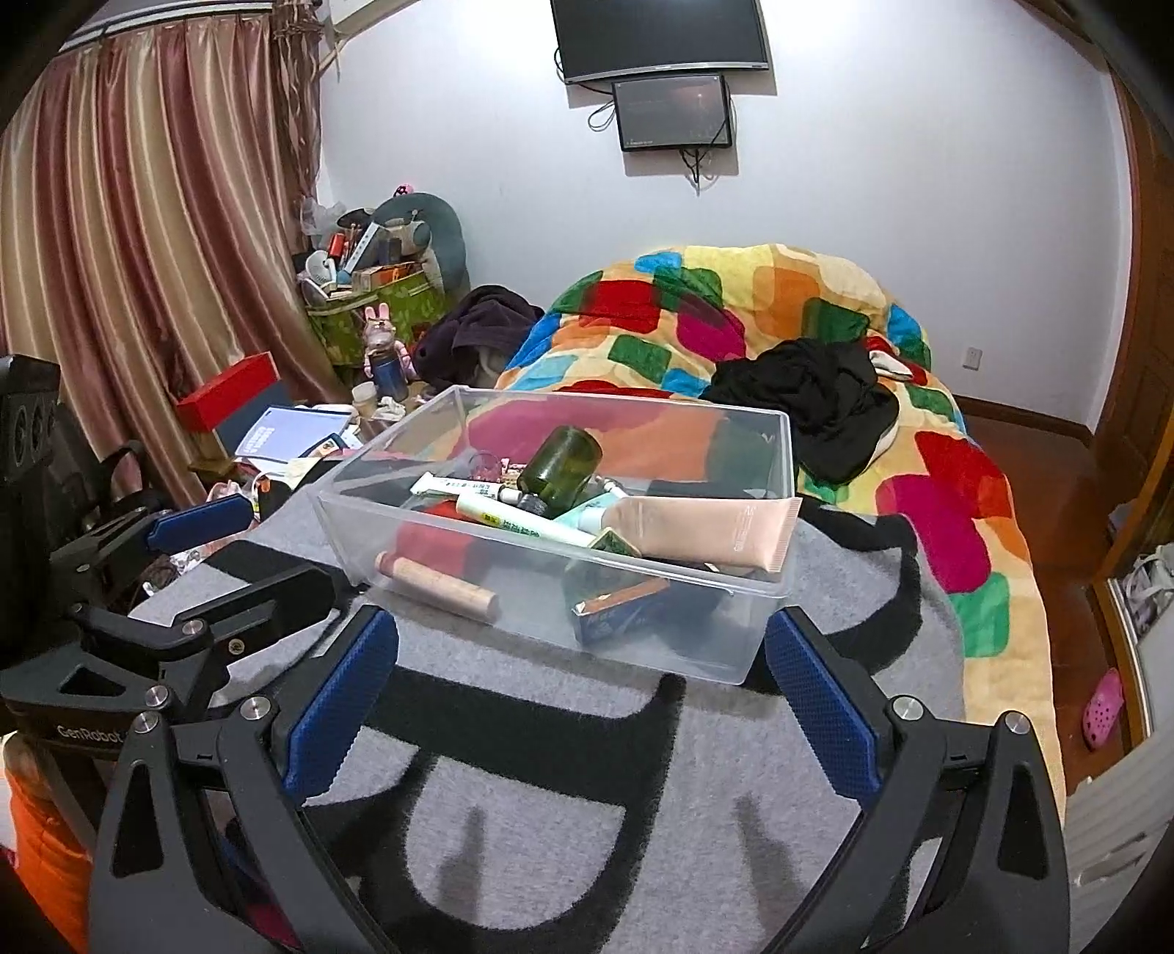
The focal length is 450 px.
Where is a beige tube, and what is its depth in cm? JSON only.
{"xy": [670, 528], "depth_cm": 21.7}
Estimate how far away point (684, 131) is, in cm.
115.8
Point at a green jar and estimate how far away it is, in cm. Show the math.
Location: (560, 468)
Edge pixels: (536, 451), (583, 486)
Size in the image = √((583 − 536)² + (486 − 451)²) = 59 px
Real size ≈ 4.0 cm
Distance = focal length × real size ÷ size in the image = 450 × 4.0 ÷ 59 = 30.5 cm
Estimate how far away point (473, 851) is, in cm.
13.2
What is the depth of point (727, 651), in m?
0.18
